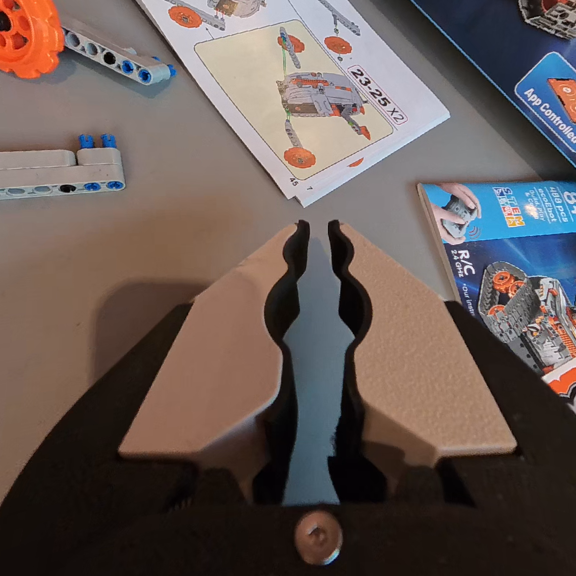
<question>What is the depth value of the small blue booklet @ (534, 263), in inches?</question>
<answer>Somewhere near 7.9 in.</answer>
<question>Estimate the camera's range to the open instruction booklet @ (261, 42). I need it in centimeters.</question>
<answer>I'd estimate 20.9 cm.</answer>
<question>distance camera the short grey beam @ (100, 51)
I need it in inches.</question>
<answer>About 6.7 in from the camera.</answer>
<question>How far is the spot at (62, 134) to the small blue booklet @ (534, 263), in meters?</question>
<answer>I get 0.232 m.</answer>
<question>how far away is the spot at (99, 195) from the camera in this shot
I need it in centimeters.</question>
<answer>16.5 cm or so.</answer>
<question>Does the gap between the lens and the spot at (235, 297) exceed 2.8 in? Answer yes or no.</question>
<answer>Yes</answer>
